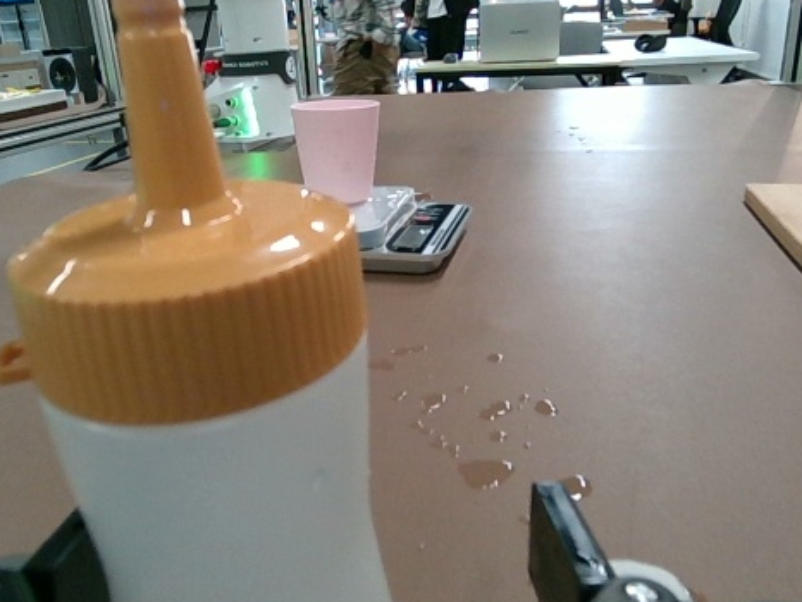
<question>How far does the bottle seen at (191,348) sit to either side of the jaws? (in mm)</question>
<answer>left by 16 mm</answer>
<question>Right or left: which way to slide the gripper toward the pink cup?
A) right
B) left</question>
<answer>B)</answer>
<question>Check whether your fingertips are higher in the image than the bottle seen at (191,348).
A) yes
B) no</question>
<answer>B)</answer>
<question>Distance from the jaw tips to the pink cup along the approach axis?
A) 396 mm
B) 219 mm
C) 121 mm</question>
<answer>A)</answer>
